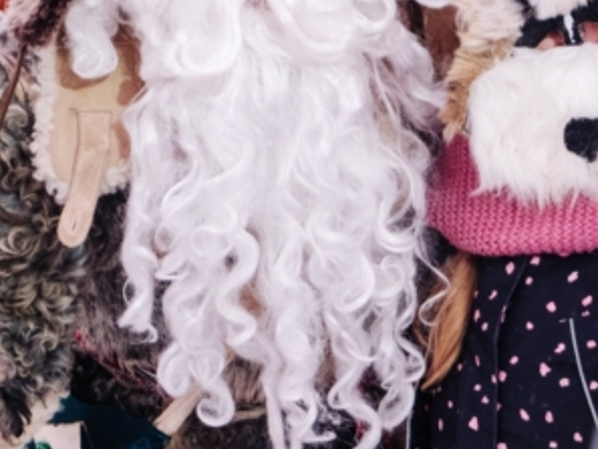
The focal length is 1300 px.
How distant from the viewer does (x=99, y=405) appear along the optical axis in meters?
2.01

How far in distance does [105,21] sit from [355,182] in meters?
0.41

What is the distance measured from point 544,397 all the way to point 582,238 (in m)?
0.21

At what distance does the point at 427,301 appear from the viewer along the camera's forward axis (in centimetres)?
182

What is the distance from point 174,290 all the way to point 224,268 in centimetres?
8

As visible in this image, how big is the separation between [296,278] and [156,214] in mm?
212

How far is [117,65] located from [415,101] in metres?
0.42

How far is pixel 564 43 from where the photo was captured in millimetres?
1631

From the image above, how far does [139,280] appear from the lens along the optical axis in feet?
5.94

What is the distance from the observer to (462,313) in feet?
5.86

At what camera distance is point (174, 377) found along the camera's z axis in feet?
5.95

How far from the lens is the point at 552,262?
65.1 inches

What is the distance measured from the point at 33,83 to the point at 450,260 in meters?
0.62

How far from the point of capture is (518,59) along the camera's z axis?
1.65 meters

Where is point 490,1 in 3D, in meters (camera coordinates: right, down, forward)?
(0.25, -0.29, 1.66)

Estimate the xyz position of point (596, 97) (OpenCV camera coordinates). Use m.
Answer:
(0.37, -0.16, 1.58)

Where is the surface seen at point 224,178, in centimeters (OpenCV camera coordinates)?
(-10, -6, 181)

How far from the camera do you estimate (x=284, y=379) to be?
1817mm
